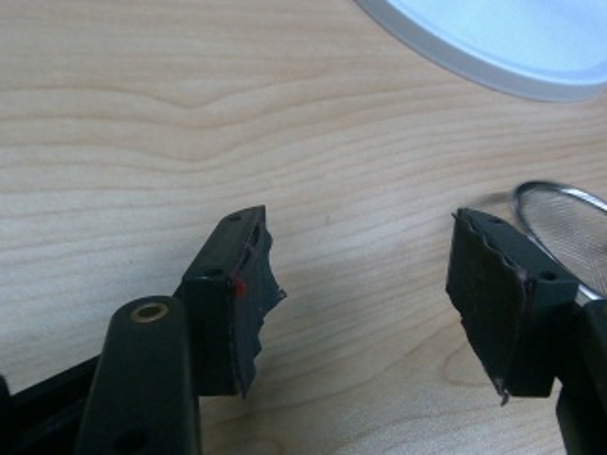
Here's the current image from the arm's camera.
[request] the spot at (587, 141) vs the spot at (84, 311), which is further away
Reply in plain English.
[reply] Of the spot at (587, 141) and the spot at (84, 311), the more distant from the viewpoint is the spot at (587, 141).
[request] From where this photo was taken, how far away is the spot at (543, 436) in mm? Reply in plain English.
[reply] The camera is separated from the spot at (543, 436) by 122 mm.
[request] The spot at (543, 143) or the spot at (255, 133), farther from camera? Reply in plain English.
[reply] Comparing the spot at (255, 133) and the spot at (543, 143), the more distant object is the spot at (543, 143).
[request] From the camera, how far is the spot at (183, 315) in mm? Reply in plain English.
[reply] The range from the camera to the spot at (183, 315) is 69 mm.
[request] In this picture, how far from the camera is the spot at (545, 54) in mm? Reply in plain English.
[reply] The z-distance from the camera to the spot at (545, 54) is 219 mm.
